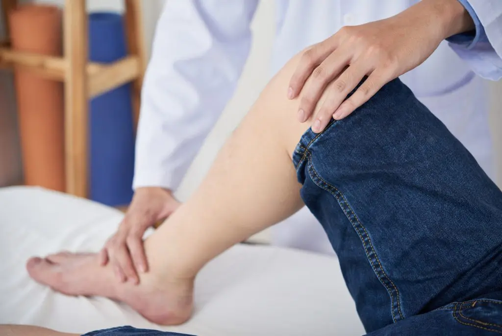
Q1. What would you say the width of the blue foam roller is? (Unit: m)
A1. 0.12

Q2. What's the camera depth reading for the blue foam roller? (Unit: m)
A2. 2.39

